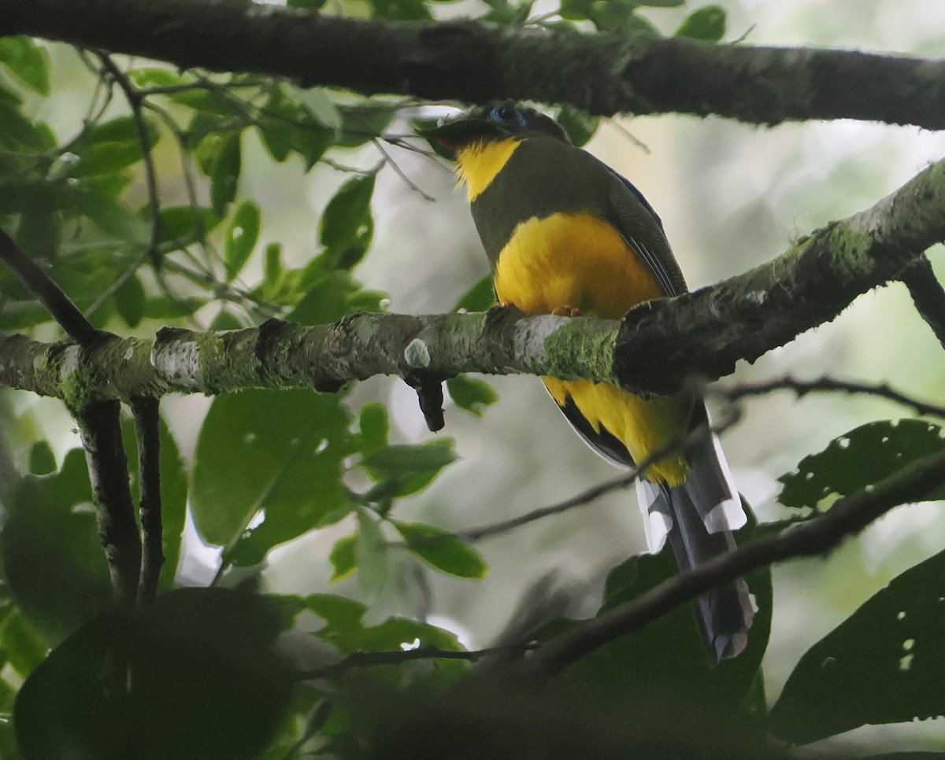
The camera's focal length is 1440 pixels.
how wide would u say the bird is
A rough figure will do. Tell me briefly.
Around 78 mm, I'd say.
Depth to the bird, please. A rough figure will do. Tell me briefly.
The bird sits about 632 mm away.
